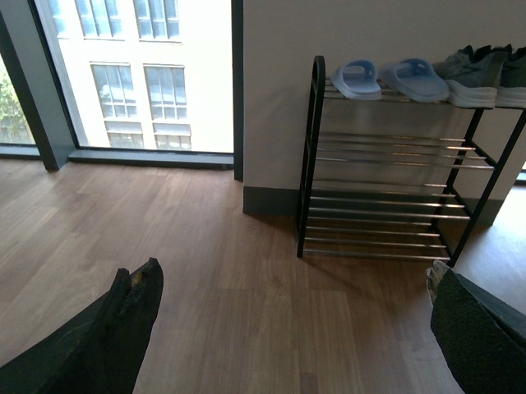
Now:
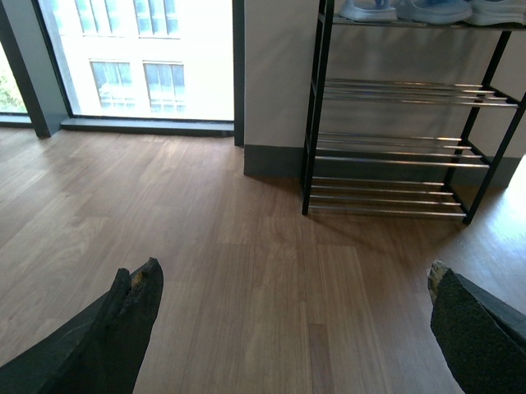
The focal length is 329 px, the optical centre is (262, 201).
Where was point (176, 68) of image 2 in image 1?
[176, 71]
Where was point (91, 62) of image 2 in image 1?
[92, 65]
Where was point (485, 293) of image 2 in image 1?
on the gripper
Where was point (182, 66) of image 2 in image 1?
[182, 69]
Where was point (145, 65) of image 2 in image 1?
[146, 68]
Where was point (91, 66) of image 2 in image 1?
[92, 69]
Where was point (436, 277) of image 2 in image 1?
on the gripper
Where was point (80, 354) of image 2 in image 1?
on the gripper
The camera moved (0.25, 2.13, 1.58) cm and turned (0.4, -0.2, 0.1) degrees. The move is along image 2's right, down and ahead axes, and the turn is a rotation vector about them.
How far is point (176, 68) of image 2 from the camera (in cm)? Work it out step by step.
Match in image 1: (176, 71)
Lens distortion: small
With the camera's turn undone = (176, 71) rotated by (-0.4, 0.2, -0.1) degrees = (177, 74)
Shift in y = 74 - 68 = 6 px, too small to triangulate
Depth ≈ 146.5 cm
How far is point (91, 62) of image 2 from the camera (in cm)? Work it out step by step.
Match in image 1: (92, 65)
Lens distortion: small
With the camera's turn undone = (92, 65) rotated by (-0.4, 0.2, -0.1) degrees = (94, 68)
Shift in y = 68 - 62 = 6 px, too small to triangulate
Depth ≈ 146.7 cm
